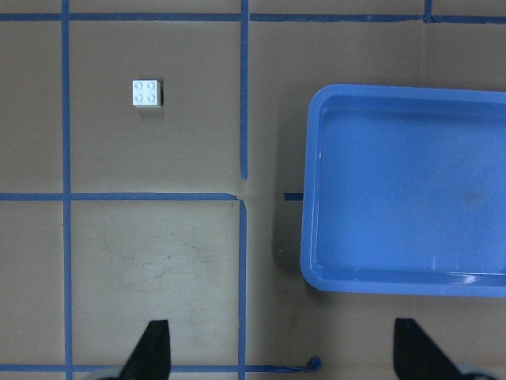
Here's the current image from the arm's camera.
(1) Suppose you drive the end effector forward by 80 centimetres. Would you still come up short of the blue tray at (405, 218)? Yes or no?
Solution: no
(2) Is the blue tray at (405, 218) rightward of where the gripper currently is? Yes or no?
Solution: yes
